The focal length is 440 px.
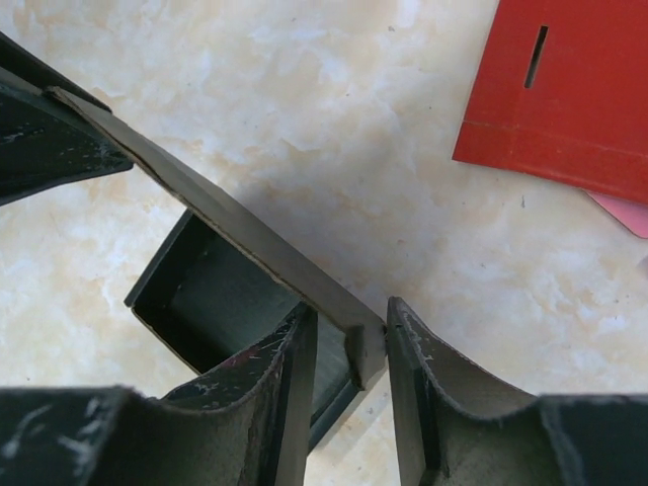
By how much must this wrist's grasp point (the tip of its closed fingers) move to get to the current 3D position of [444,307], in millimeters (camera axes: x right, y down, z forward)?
(55, 13, 79)

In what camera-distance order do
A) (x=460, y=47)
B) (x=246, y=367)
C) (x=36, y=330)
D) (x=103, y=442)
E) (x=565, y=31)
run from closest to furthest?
(x=103, y=442)
(x=246, y=367)
(x=565, y=31)
(x=460, y=47)
(x=36, y=330)

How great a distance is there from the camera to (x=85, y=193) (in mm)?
309

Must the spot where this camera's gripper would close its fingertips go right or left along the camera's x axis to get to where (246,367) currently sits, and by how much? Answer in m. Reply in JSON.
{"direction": "left", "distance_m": 0.025}

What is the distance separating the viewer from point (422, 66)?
24.9cm

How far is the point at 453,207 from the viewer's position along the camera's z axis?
23.3cm

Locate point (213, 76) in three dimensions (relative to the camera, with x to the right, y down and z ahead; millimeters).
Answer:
(-71, -108, 291)

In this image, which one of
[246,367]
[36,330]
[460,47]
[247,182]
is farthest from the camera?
[36,330]

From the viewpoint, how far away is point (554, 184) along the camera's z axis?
219 mm

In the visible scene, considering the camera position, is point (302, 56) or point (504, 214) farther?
point (302, 56)

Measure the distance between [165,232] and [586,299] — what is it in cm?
24.6

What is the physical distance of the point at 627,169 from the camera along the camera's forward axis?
19.5 centimetres

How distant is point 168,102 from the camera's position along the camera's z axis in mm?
299

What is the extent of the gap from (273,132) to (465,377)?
221 mm

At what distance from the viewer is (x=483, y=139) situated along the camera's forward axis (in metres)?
0.217

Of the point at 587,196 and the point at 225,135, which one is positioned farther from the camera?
the point at 225,135

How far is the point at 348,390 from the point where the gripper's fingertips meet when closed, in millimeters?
102

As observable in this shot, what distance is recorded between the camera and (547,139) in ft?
0.677

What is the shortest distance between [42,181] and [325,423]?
0.172 m

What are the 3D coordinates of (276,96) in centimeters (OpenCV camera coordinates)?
(-2.8, -9.0, 27.5)

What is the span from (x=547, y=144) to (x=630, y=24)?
73mm

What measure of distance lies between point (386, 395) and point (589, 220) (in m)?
0.140

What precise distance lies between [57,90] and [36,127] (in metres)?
0.016

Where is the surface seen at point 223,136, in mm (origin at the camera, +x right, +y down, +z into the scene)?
(-63, -67, 283)

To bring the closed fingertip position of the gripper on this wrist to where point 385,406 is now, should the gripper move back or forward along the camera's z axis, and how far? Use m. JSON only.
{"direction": "forward", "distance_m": 0.082}

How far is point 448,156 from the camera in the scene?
0.238 m

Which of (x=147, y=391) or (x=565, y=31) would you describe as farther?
(x=147, y=391)
